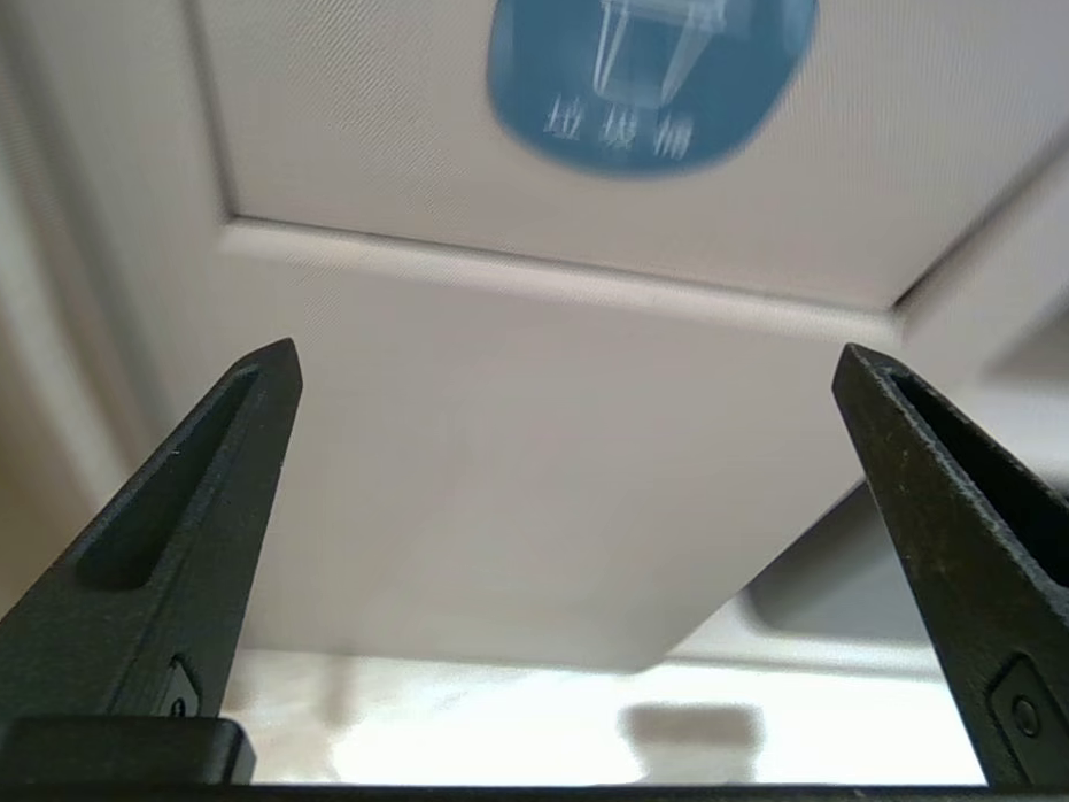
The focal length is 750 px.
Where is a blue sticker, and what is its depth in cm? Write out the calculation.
Pixel: (641, 62)
Edge pixels: (488, 75), (791, 75)
Apparent size = 791 - 488 = 303 px
Physical size ≈ 10.0 cm
Depth = focal length * physical size / apparent size = 750 * 10.0 / 303 = 24.8 cm
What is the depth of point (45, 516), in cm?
40.6
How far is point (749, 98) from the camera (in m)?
0.253
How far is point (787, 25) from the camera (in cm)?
22.9
